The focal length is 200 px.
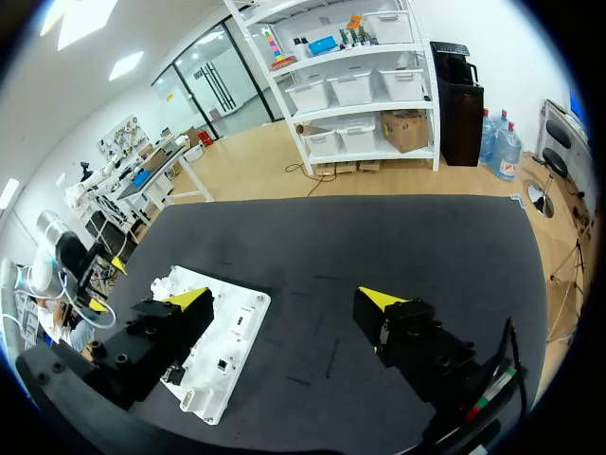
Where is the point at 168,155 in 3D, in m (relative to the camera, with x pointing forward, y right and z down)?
(1.505, -1.135, -0.605)

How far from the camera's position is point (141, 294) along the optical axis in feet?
1.431

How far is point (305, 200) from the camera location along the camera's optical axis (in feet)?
1.414

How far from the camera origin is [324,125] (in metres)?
1.461

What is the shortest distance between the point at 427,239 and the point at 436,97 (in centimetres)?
119.2

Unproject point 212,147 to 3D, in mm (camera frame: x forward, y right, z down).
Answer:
(3422, -1521, -1424)

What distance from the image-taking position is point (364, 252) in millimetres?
297

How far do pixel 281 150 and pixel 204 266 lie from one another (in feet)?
6.765

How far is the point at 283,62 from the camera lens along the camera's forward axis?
106.2cm

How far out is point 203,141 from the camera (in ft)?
11.010

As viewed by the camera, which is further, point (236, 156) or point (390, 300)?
point (236, 156)

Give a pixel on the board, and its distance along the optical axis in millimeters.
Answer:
(238, 308), 305 millimeters

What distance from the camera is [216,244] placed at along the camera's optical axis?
44.7 cm

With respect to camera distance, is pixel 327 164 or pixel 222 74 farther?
pixel 222 74

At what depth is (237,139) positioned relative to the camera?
316.2 centimetres

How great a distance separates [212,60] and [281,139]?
6.573ft

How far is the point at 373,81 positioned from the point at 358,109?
0.265m

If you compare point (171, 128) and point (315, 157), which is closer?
point (315, 157)
